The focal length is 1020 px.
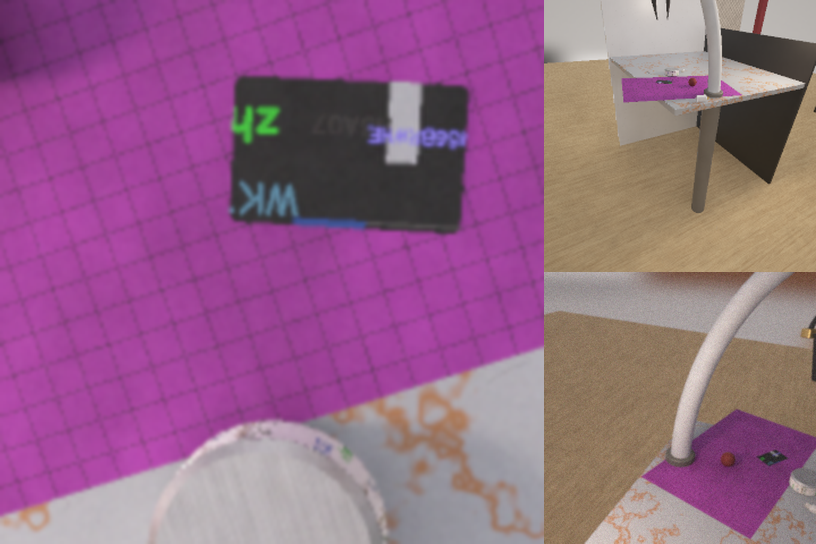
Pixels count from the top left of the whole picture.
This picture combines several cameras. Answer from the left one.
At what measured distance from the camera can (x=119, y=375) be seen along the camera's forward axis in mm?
397

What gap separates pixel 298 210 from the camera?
381 mm

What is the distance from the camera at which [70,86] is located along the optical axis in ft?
1.282

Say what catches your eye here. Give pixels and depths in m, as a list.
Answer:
- card [347, 153]: 0.377 m

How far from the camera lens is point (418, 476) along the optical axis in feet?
1.259

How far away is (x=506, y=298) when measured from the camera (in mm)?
373

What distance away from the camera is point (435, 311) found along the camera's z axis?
1.238ft
